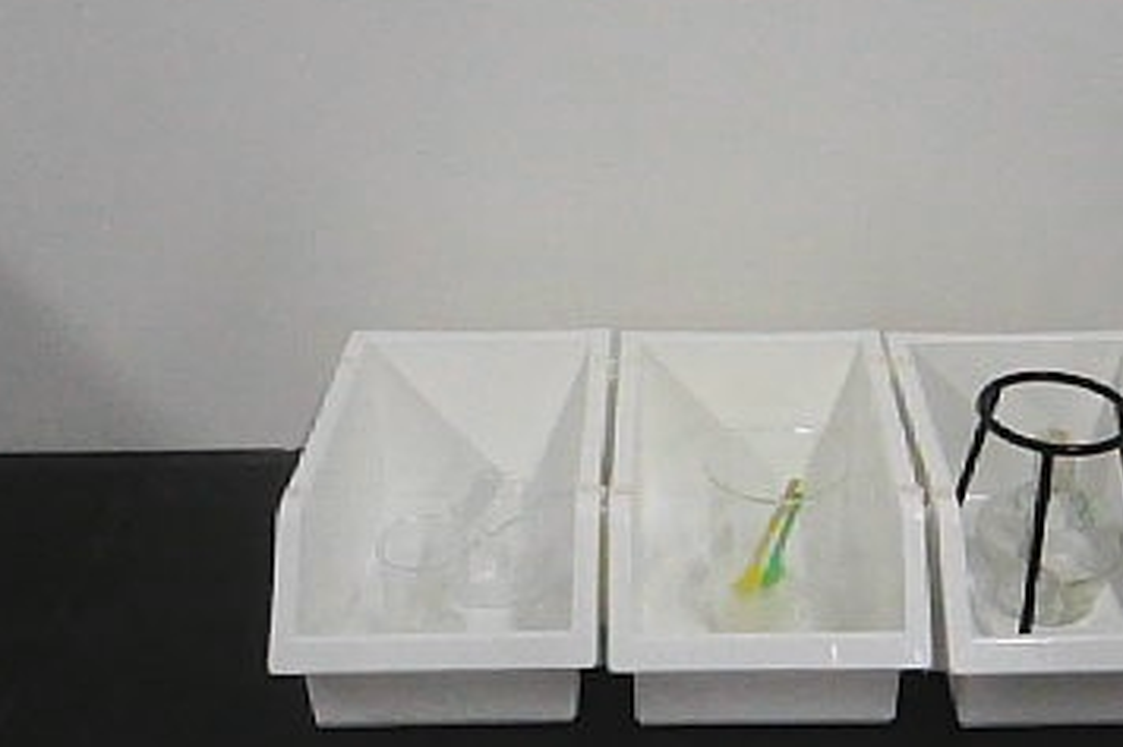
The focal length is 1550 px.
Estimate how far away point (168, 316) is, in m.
0.974
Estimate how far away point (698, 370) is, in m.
0.919
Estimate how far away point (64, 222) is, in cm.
95.2
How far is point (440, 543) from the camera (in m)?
0.897
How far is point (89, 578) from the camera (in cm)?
90.3
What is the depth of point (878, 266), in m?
0.969
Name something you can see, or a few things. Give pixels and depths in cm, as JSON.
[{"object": "beaker in middle bin", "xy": [768, 493], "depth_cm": 93.8}, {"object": "glass flask in right bin", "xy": [1074, 578], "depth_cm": 86.3}, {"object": "black wire tripod stand", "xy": [985, 405], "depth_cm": 92.1}, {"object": "glassware in left bin", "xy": [465, 568], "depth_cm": 87.6}]
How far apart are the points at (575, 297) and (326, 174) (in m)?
0.169
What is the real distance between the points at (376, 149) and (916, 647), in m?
0.437
